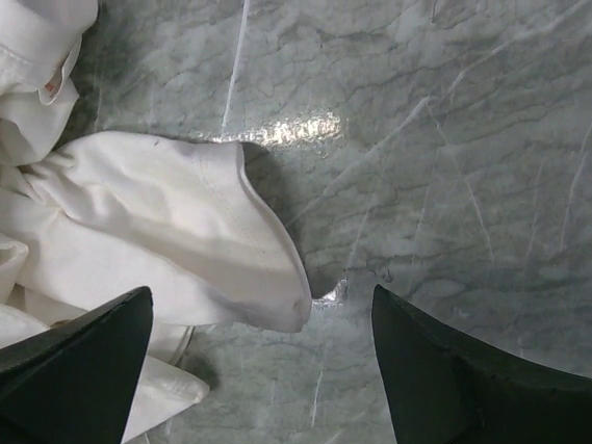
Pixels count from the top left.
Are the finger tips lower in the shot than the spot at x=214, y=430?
No.
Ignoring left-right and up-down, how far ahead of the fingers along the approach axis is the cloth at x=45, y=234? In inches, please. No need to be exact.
It's 3 in.
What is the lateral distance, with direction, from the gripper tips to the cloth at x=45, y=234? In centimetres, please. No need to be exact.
It comes to 12 cm to the left.
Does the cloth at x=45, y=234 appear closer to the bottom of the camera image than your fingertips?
No.
